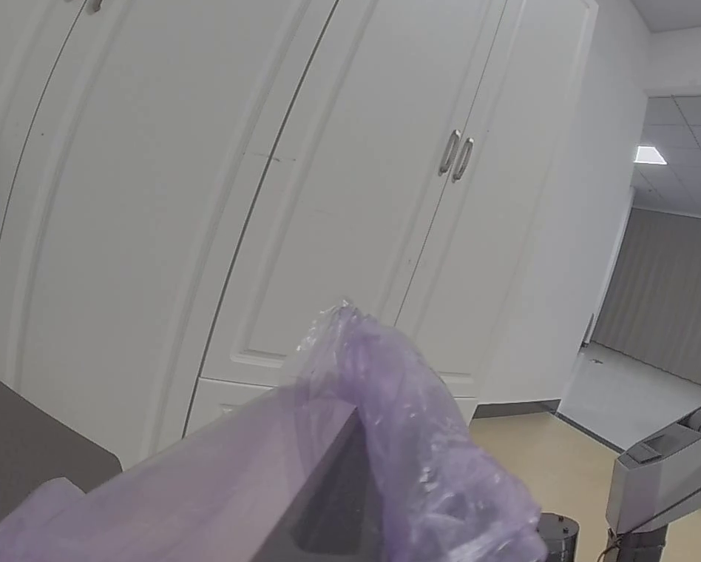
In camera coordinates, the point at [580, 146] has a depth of 186.1 cm.
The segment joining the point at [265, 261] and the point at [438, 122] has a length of 48.1 cm.
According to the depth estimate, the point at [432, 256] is 89.5 cm from the camera.
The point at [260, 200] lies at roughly 68.5 cm from the camera.
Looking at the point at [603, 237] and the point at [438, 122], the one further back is the point at [603, 237].
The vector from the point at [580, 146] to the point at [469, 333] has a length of 157.2 cm.
